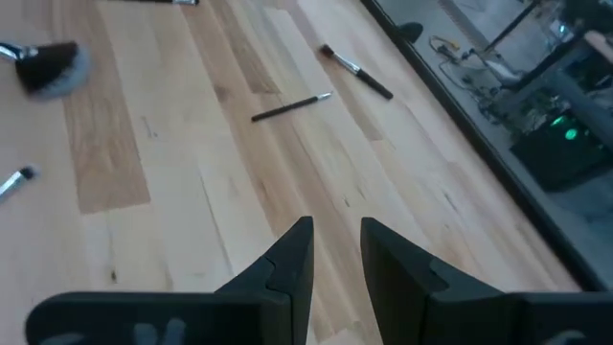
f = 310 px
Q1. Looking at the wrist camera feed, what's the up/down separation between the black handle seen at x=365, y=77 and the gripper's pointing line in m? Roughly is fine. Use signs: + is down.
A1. -0.03

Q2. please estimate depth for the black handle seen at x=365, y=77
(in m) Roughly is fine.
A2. 0.49

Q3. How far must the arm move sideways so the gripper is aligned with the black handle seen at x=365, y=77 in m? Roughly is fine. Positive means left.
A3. -0.08

